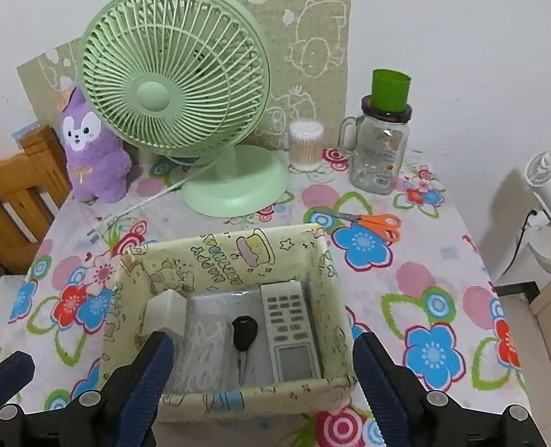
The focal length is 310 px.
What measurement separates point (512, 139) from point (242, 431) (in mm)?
756

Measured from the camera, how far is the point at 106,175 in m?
0.449

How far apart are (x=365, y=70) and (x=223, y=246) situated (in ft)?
1.268

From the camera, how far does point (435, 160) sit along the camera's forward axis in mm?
585

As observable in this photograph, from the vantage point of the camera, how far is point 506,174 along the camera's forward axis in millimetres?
596

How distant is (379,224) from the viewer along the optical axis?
0.411m

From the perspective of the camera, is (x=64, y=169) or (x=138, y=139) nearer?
(x=138, y=139)

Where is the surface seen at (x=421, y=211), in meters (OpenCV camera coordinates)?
(0.222, -0.022, 0.429)

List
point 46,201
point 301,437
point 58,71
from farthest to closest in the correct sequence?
point 46,201
point 58,71
point 301,437

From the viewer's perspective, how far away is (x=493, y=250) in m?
0.812

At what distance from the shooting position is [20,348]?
28.6 cm

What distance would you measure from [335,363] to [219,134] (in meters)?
0.252

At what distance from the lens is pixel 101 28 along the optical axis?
8.58 inches

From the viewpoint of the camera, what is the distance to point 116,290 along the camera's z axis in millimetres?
239

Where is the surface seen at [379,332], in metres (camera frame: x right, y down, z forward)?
(0.114, 0.115, 0.302)

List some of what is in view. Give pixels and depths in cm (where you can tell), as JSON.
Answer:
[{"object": "grey remote", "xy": [290, 335], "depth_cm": 27.8}, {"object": "white block-shaped charger", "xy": [166, 310], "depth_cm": 26.3}, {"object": "green fan", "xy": [186, 93], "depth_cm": 26.1}, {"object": "yellow cartoon-print box", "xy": [245, 402], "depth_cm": 17.4}, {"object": "black car key", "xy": [244, 337], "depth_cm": 29.4}, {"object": "white coiled cable", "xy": [201, 355]}]

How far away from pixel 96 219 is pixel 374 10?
1.869 feet

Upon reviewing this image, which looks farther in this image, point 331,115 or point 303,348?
point 331,115
